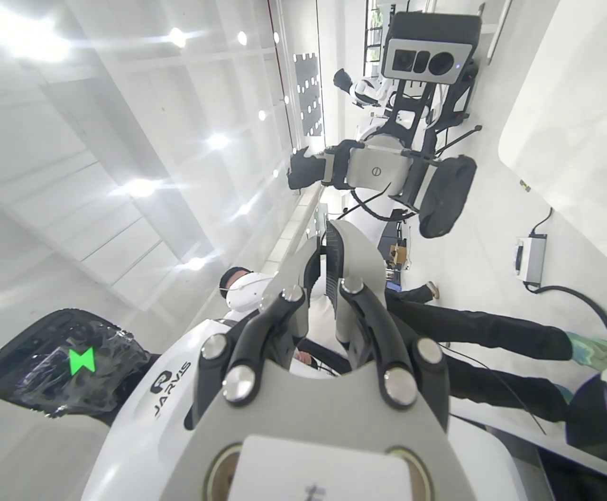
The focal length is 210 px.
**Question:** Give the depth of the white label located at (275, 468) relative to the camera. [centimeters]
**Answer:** 4.7 cm

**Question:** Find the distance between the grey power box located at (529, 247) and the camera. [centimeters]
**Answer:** 116.1 cm

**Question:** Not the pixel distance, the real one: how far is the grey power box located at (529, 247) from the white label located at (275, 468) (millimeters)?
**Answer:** 1605 mm

